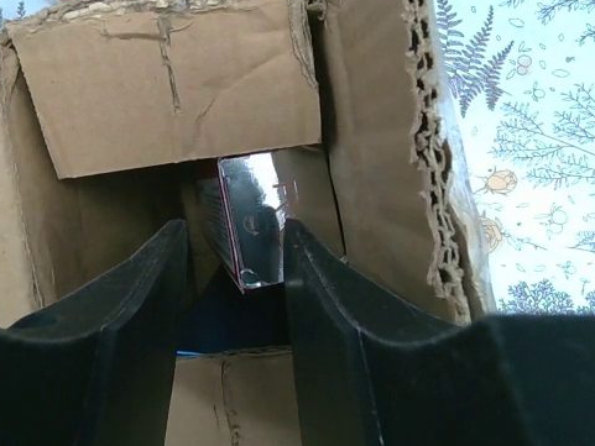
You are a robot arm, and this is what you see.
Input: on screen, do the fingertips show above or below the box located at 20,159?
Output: below
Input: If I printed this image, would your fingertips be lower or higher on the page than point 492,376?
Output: higher
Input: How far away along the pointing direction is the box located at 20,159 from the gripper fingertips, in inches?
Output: ~0.7 inches
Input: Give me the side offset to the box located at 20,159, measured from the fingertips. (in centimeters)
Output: 6.7 centimeters to the left
